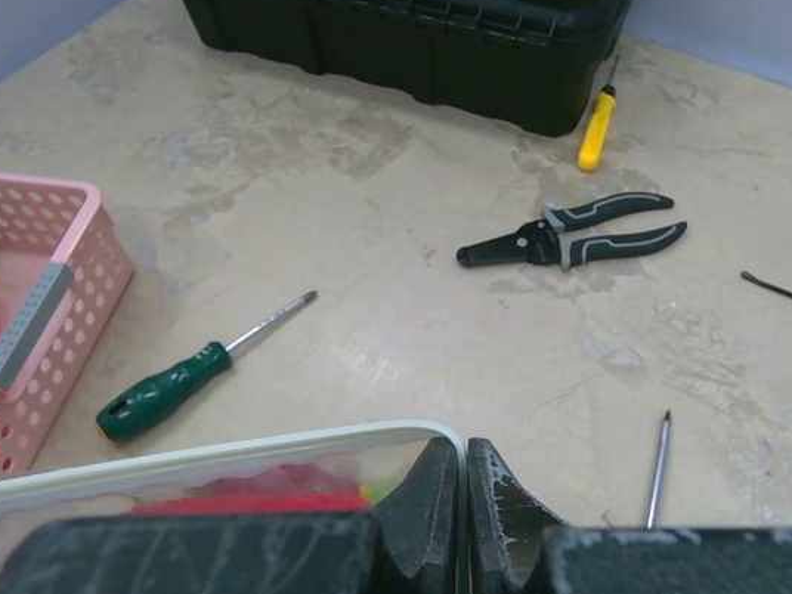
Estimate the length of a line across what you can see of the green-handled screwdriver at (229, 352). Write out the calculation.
Real span ~ 15.8 cm
Opposite edges: (101, 432), (314, 299)
Span in the image = sqrt((314 - 101)**2 + (432 - 299)**2) = 251 px
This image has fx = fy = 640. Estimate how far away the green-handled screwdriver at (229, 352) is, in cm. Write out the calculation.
Distance = focal length * real span / span in the image = 640 * 15.8 / 251 = 40.3 cm
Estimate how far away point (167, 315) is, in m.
0.461
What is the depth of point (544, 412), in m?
0.414
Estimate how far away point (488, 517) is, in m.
0.091
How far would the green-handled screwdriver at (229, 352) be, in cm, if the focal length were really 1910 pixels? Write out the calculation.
Distance = focal length * real span / span in the image = 1910 * 15.8 / 251 = 120.2 cm
